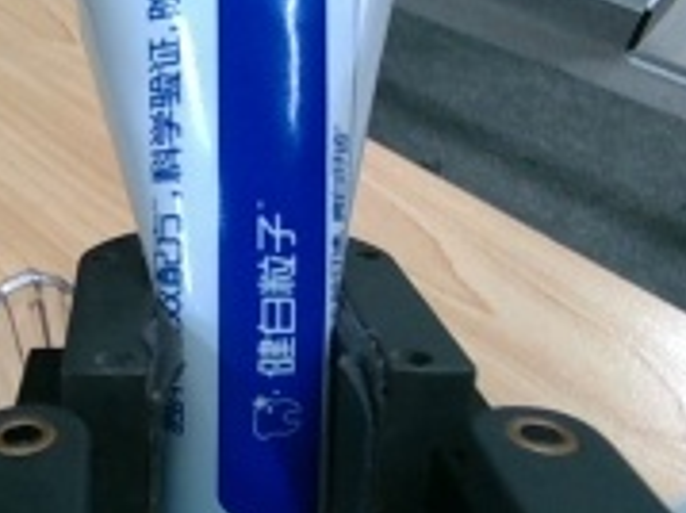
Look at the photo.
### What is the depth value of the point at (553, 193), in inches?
Roughly 49.7 in from the viewpoint.

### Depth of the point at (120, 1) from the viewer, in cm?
Close to 8.0 cm.

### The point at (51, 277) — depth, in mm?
282 mm.

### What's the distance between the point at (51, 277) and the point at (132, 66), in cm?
Close to 21.9 cm.

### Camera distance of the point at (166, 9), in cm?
Estimated at 7.9 cm.

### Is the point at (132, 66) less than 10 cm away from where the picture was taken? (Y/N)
Y

